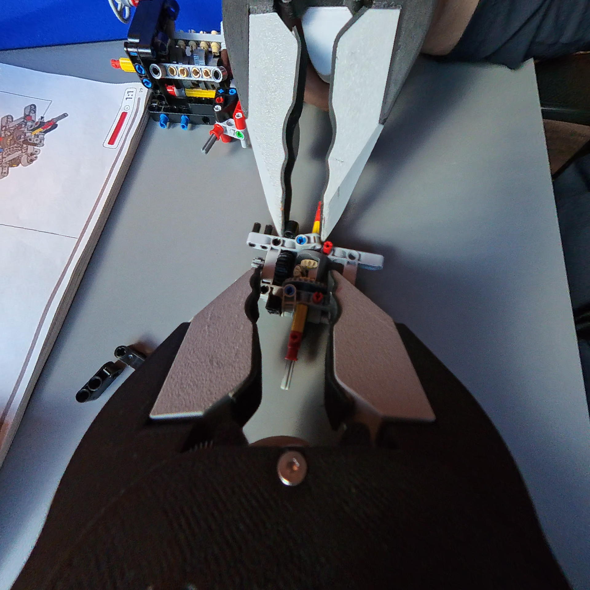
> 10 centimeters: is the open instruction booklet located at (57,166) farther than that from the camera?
yes
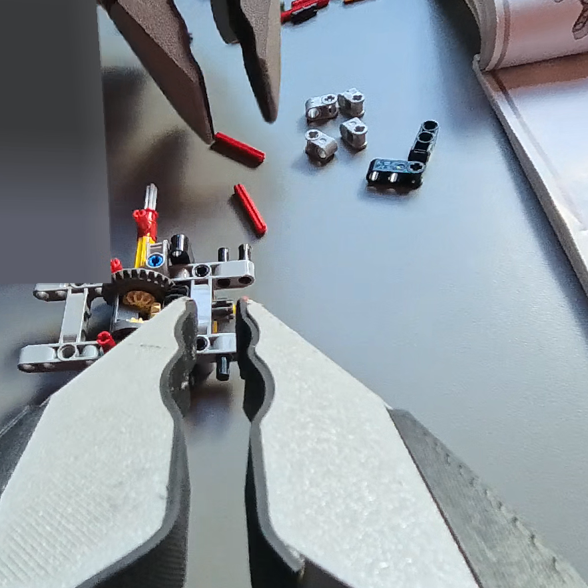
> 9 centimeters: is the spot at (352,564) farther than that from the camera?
no
